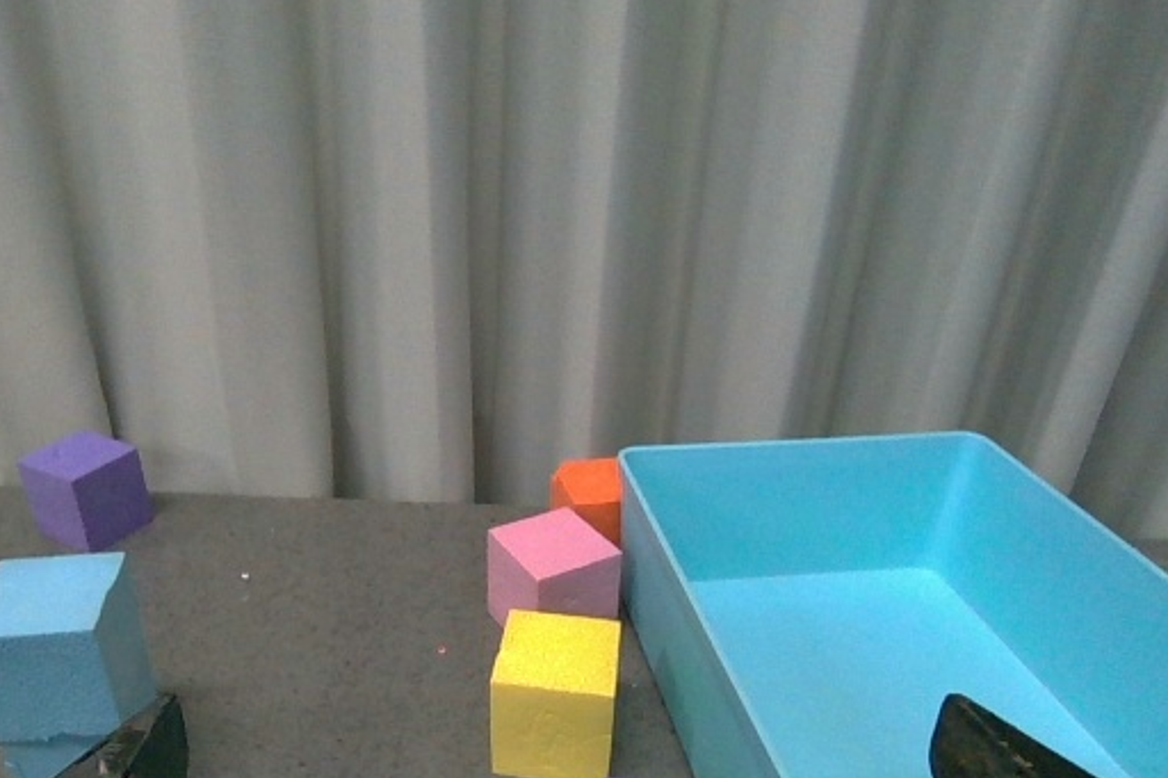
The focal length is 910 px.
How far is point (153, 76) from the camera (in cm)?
56.9
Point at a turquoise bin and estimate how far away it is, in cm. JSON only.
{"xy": [822, 585], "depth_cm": 60.3}
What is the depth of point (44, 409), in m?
0.682
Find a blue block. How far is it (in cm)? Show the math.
Position in the image: (51, 642)
Endpoints: (48, 556), (62, 736)
Size in pixels = √((62 − 48)² + (736 − 556)²) = 181 px
Actual size ≈ 8.3 cm
Distance from the camera = focal length × actual size / size in pixels = 910 × 8.3 / 181 = 41.7 cm
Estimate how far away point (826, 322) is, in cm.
65.6
